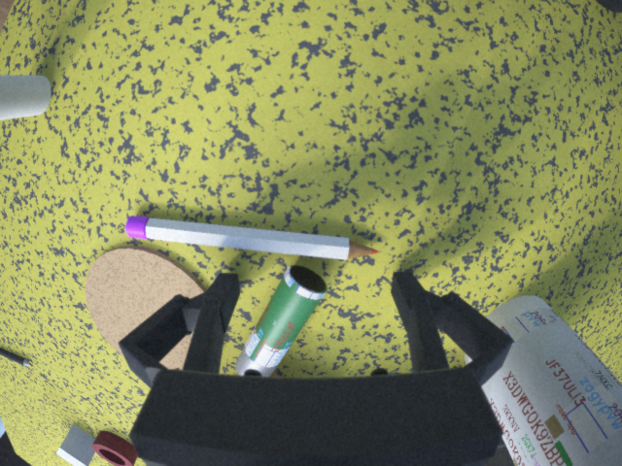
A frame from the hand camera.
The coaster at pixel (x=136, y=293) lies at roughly 6.1 inches from the camera.
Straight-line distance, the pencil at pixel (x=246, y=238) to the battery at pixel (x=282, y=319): 1.6 inches.
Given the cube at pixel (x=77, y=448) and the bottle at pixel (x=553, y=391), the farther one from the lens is the cube.
